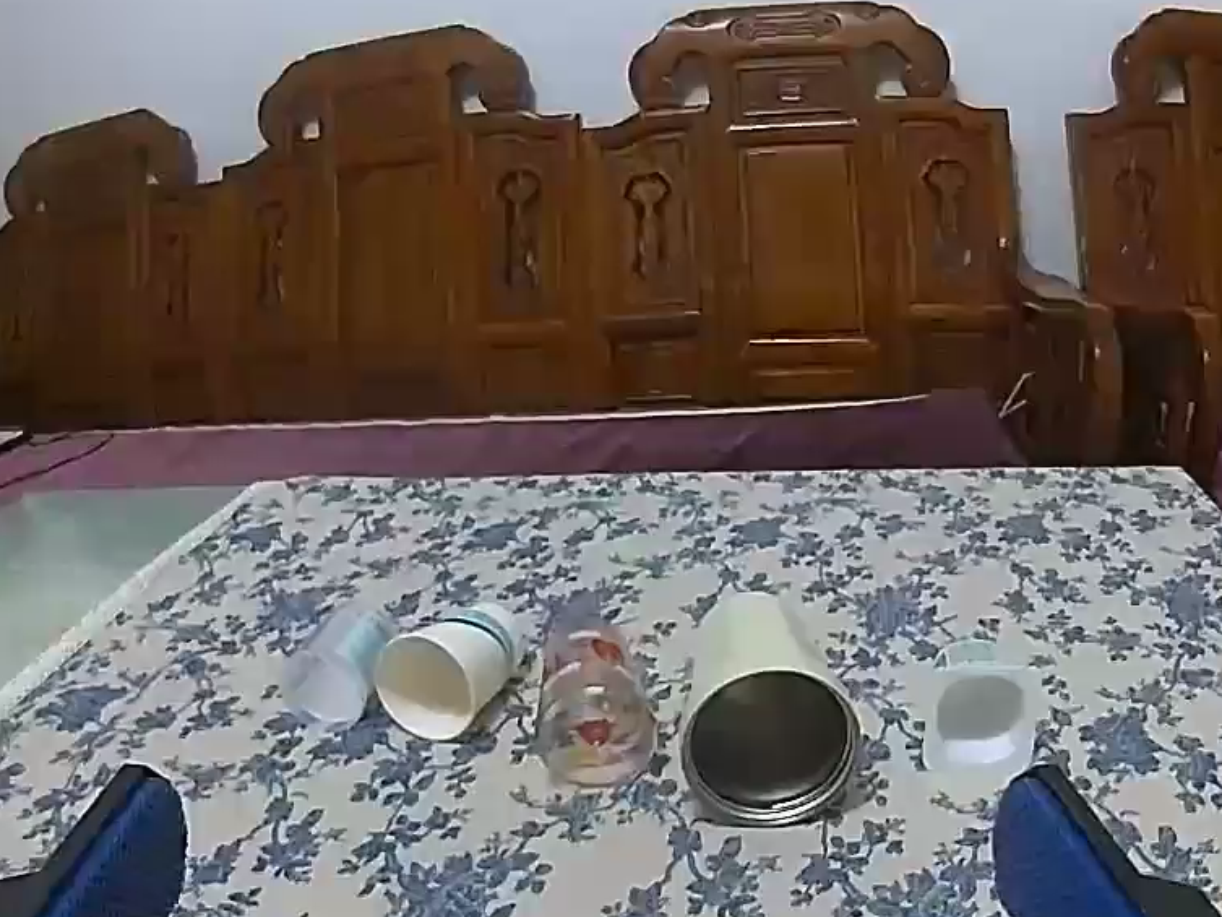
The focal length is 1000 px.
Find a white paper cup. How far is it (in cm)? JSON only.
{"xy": [445, 669], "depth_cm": 58.4}
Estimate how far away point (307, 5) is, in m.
1.674
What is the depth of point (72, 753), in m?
0.596
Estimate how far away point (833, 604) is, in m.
0.713
